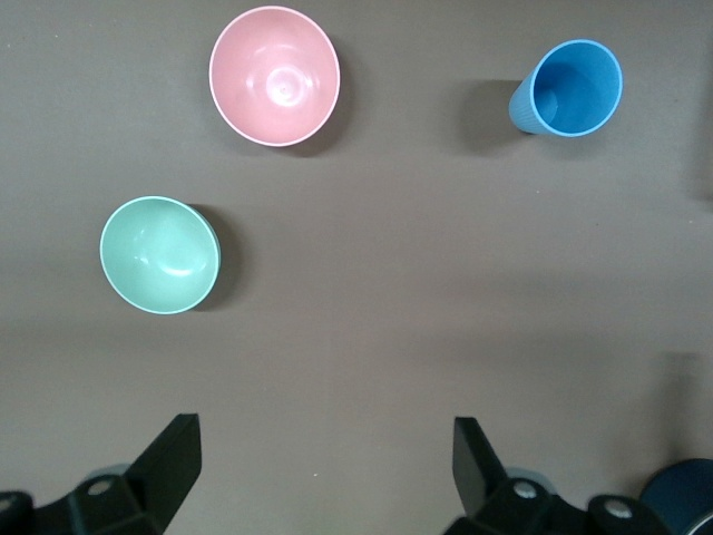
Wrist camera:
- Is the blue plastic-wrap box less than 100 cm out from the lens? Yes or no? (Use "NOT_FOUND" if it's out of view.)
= NOT_FOUND
- What's the distance from my viewpoint to the point at column 283, row 193 (cm)?
= 51.7
- Check whether the distance from the camera to the point at column 138, row 214 exceeds 30 cm. Yes or no?
= yes
- Check whether the camera can see a green bowl. Yes or no?
= yes
- Find the tape. Give the pixel, then the depth in cm. (Use "NOT_FOUND" if it's out of view.)
= NOT_FOUND
